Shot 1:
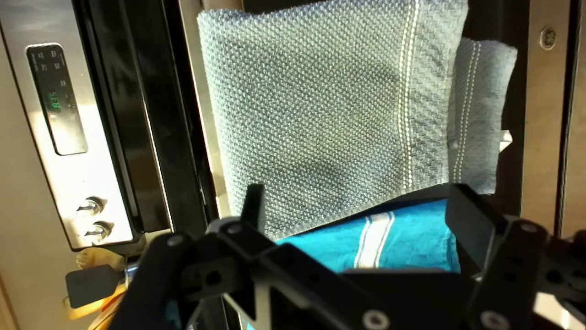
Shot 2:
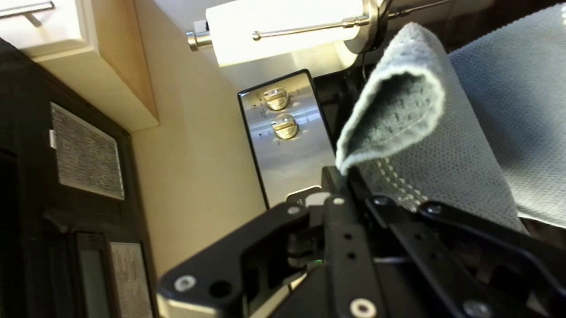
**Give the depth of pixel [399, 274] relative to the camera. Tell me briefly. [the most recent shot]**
Approximately 4in.

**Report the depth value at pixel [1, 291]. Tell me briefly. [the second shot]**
Approximately 12in.

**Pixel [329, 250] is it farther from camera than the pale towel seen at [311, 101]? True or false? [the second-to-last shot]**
true

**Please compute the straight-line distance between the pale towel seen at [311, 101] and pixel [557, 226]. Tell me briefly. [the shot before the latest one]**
roughly 24in

